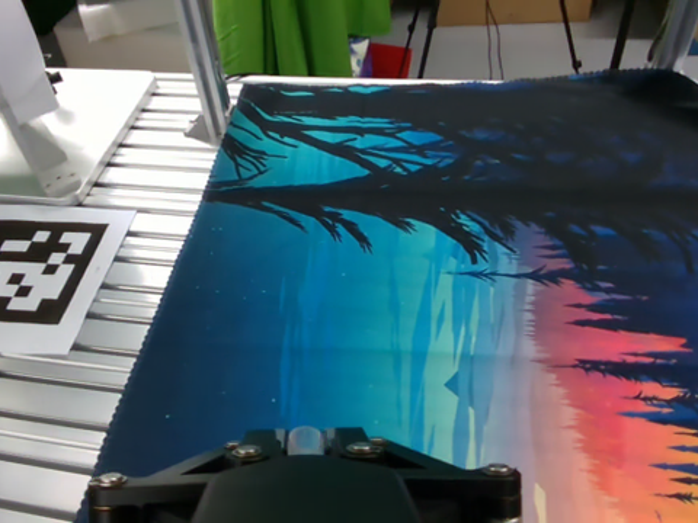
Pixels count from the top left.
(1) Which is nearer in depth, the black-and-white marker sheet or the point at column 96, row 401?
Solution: The point at column 96, row 401.
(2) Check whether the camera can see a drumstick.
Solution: No.
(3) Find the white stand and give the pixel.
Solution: column 10, row 118
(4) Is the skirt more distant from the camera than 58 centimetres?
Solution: No skirt in view.
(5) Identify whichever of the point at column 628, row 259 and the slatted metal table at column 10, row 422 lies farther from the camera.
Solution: The point at column 628, row 259.
